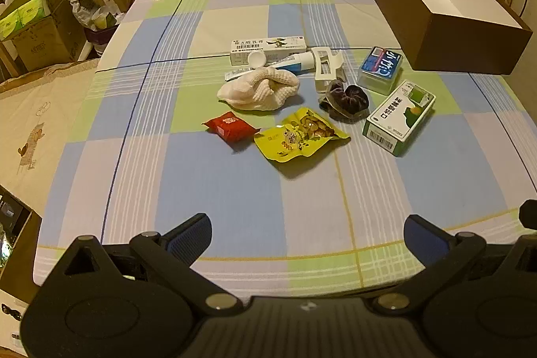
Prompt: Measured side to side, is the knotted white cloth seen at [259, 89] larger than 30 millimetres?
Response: Yes

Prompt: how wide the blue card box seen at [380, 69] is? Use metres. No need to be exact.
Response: Approx. 0.06 metres

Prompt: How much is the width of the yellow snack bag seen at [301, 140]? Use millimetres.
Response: Approx. 94 millimetres

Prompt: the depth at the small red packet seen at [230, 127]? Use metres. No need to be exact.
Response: Approx. 0.35 metres

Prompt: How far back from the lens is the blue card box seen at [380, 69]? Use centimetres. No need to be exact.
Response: Approx. 43 centimetres

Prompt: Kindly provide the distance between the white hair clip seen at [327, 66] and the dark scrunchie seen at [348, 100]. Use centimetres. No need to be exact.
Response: Approx. 9 centimetres

